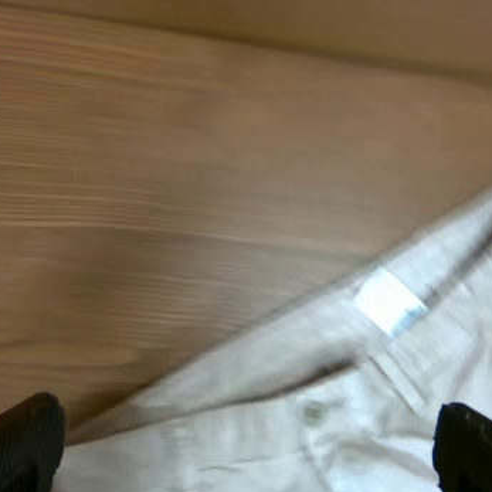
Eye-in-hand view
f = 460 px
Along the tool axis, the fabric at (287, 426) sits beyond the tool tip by 174 millimetres.
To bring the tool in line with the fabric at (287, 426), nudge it right.
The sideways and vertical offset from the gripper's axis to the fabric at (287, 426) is 25 millimetres to the right and 184 millimetres down.
